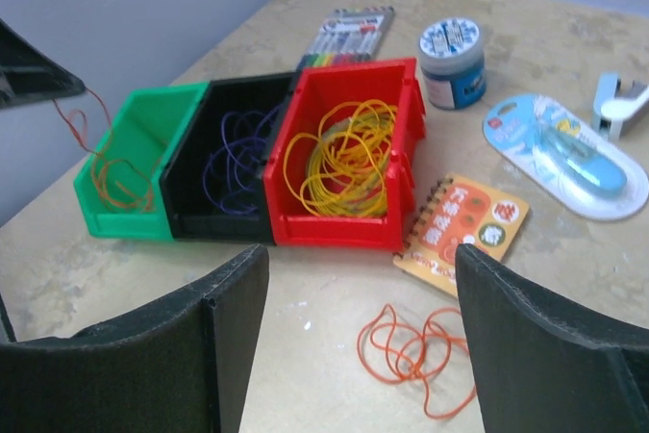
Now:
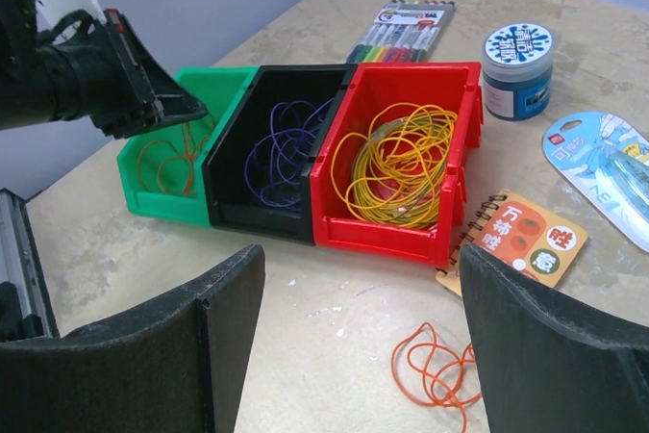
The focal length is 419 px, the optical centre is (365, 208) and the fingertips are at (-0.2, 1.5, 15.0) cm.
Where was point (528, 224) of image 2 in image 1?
[474, 203]
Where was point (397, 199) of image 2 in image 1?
[350, 192]
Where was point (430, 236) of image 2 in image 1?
[382, 222]
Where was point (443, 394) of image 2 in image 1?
[408, 369]
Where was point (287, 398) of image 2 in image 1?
[261, 395]
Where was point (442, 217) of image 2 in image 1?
[391, 203]
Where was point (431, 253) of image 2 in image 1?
[385, 239]
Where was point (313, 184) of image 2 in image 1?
[268, 185]
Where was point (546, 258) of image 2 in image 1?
[493, 231]
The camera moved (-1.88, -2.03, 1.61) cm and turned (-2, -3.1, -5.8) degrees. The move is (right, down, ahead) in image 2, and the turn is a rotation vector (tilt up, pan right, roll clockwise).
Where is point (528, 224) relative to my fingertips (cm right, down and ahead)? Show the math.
Match in image 1: (474, 203)
Lens distortion: small
Without the rotation = (474, 203) rotated by (2, 3.1, 5.8) degrees = (499, 201)
Shift in x = 499 - 528 = -29 px
Pixels from centre = 499 - 365 = 134 px
Depth = (focal length × move right - pixels from centre × move ahead) / shift = (419 × (-1.88) - 134 × 1.61) / (-29) = (-787.72 - 215.74) / (-29) = -1003.46 / (-29) = 34.6 cm
Right of the camera = (x - centre x) × depth / focal length = (528 - 365) × 34.6 / 419 = 13.5 cm
Down from the camera = (y - centre y) × depth / focal length = (224 - 208) × 34.6 / 419 = 1.3 cm
Offset = (right, down, depth) - fingertips = (13.5, 1.3, 34.6) - (-0.2, 1.5, 15.0) = (13.7, -0.2, 19.6) cm
Between the fingers? no
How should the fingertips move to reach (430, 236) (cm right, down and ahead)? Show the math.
Match in image 1: (382, 222)
Lens distortion: small
Without the rotation = (382, 222) rotated by (2, 3.1, 5.8) degrees = (404, 210)
Shift in x = 404 - 430 = -26 px
Pixels from centre = 404 - 365 = 39 px
Depth = (focal length × move right - pixels from centre × move ahead) / shift = (419 × (-1.88) - 39 × 1.61) / (-26) = (-787.72 - 62.79) / (-26) = -850.51 / (-26) = 32.7 cm
Right of the camera = (x - centre x) × depth / focal length = (430 - 365) × 32.7 / 419 = 5.1 cm
Down from the camera = (y - centre y) × depth / focal length = (236 - 208) × 32.7 / 419 = 2.2 cm
Offset = (right, down, depth) - fingertips = (5.1, 2.2, 32.7) - (-0.2, 1.5, 15.0) = (5.3, 0.7, 17.7) cm
Between the fingers? no
